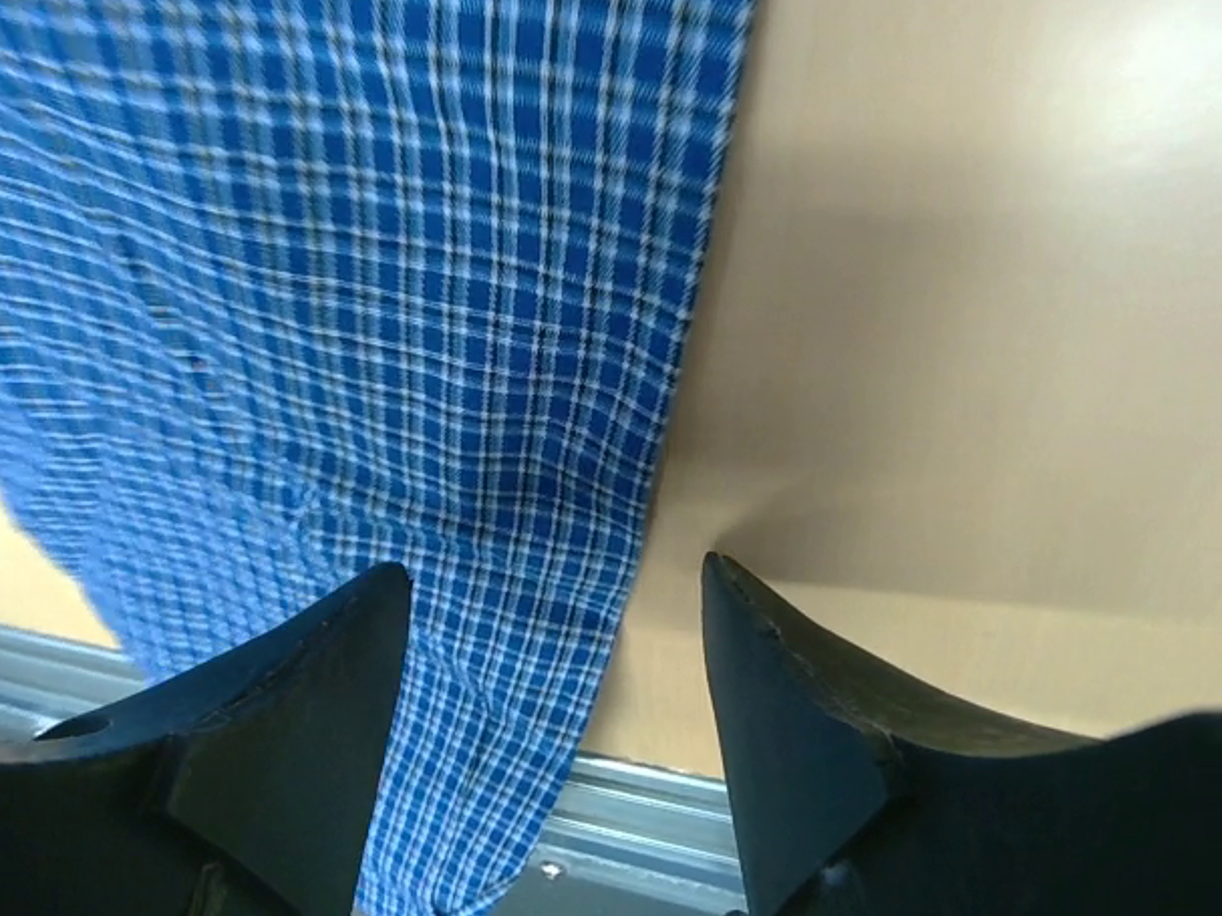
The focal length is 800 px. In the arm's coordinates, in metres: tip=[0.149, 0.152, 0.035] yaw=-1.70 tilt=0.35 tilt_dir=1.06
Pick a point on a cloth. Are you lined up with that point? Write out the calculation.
Cloth: at (317, 276)
Where the gripper would land: (569, 545)
Error right in the picture ≈ -0.039 m
Error up in the picture ≈ 0.053 m
Picture right, in the arm's axes = (cos(yaw), sin(yaw)) = (cos(-1.70), sin(-1.70)) = (-0.129, -0.992)
Picture up, in the arm's axes = (-sin(yaw), cos(yaw)) = (0.992, -0.129)
Move = error right × picture right + error up × picture up = -0.039 × (-0.129, -0.992) + 0.053 × (0.992, -0.129) = (0.058, 0.032) m
Goal = tip + move = (0.149, 0.152) + (0.058, 0.032) = (0.207, 0.184) m
Distance to move = √(0.058² + 0.032²) = 0.066 m
Lined up (within 0.02 m)? 0.066 ≥ 0.02, so no
